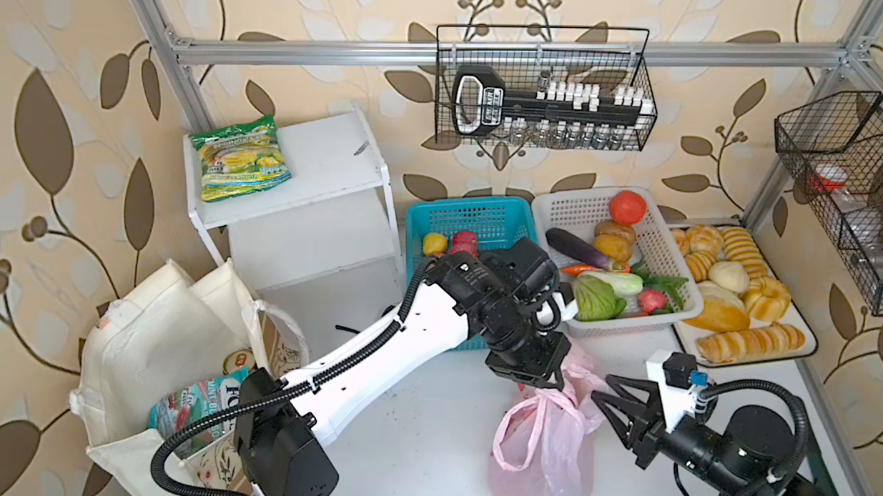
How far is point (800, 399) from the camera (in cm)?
93.6
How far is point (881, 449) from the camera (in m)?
0.876
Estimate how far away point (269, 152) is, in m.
0.825
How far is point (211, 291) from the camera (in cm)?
77.8
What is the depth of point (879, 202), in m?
0.826
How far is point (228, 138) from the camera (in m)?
0.851
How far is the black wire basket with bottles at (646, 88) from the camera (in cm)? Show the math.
Real size: about 20.4 cm
Edge pixels: (643, 150), (648, 27)
Apparent size = sqrt((648 - 643)^2 + (150 - 27)^2) = 123 px
Focal length: about 530 px
Distance from the camera = focal length * real size / apparent size = 530 * 20.4 / 123 = 87.9 cm
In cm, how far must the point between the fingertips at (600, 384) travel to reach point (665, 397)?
10.9
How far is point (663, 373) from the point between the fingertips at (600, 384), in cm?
11.7
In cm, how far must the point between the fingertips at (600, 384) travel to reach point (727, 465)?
17.9
